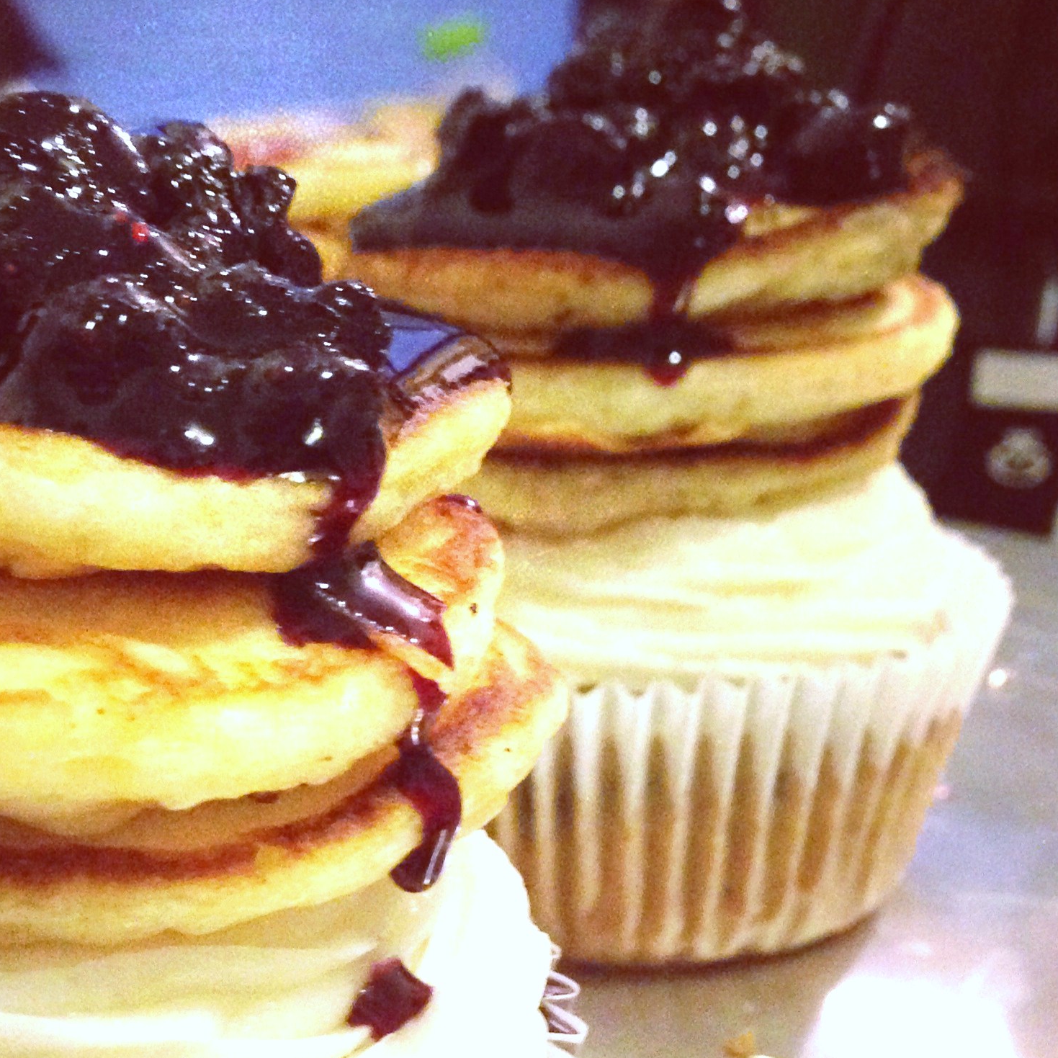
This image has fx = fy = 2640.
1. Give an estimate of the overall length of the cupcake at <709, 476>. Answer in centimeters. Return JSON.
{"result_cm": 9.3}
